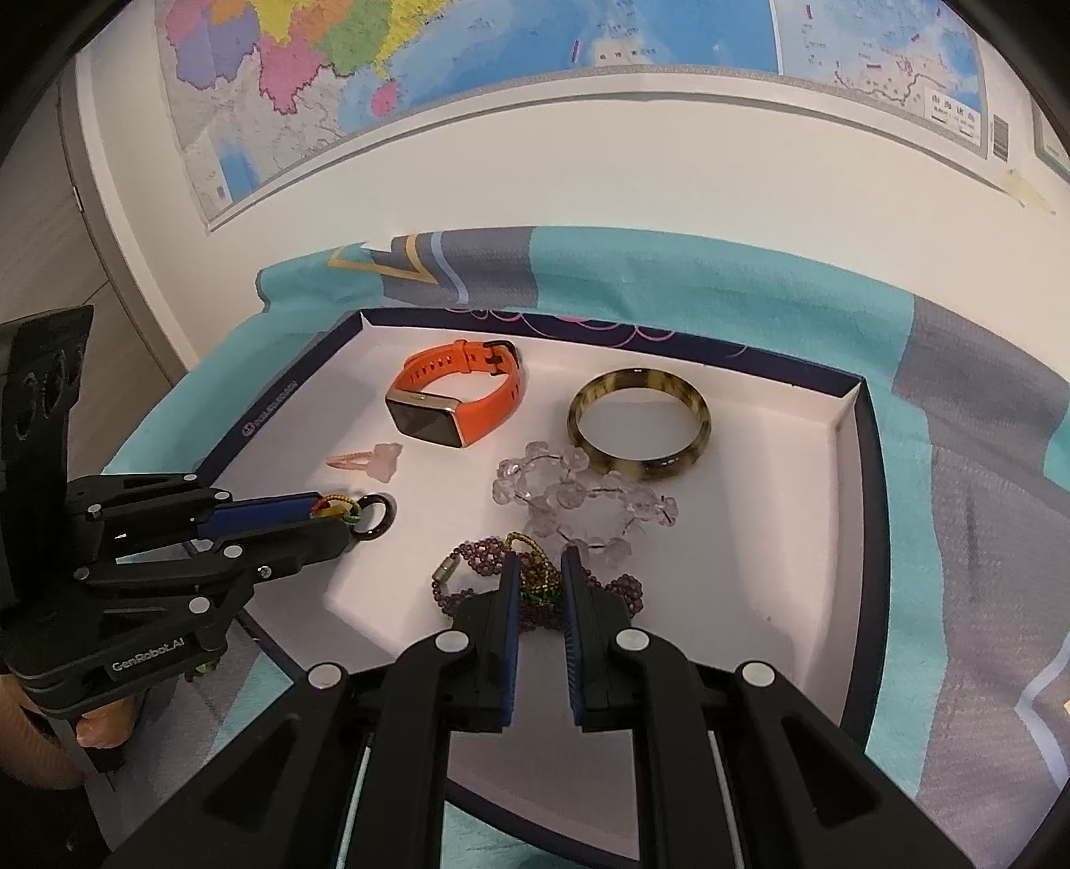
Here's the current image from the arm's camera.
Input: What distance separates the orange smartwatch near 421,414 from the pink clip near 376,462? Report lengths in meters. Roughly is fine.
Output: Around 0.03 m, point to point.
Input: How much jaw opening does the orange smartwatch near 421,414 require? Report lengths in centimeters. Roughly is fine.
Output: Just about 6 cm.
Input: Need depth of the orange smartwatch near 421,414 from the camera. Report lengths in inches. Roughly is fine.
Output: About 7 in.
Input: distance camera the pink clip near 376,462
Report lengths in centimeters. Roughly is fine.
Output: It's about 18 cm away.
